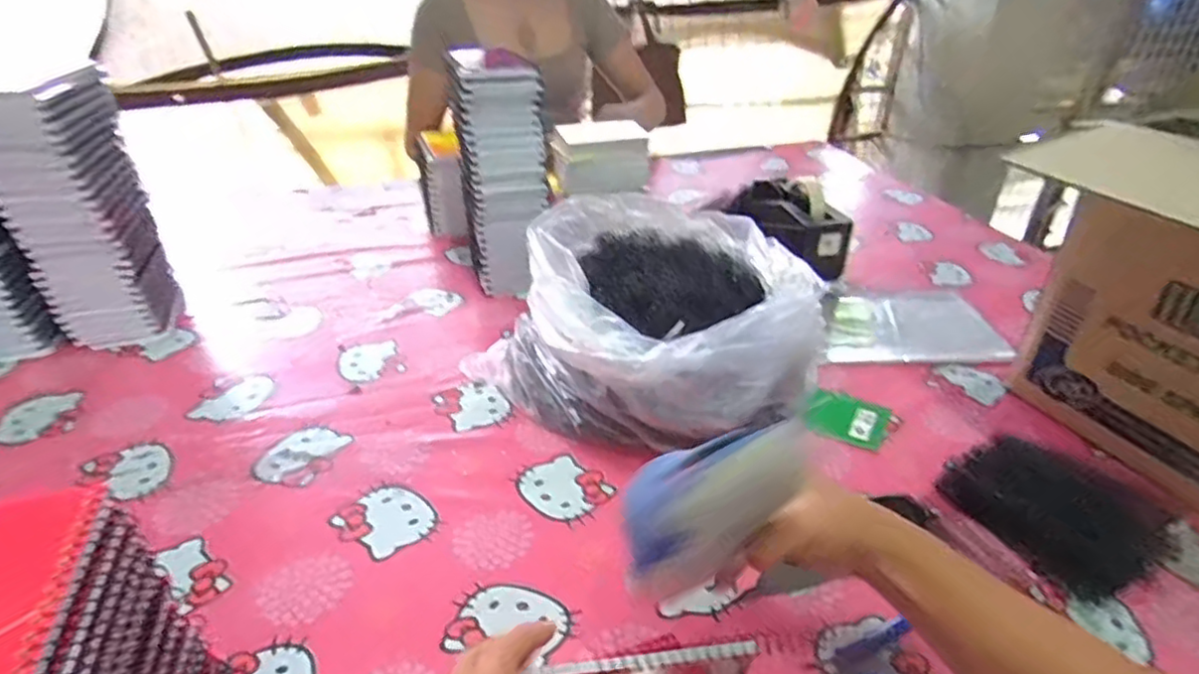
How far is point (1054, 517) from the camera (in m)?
0.59
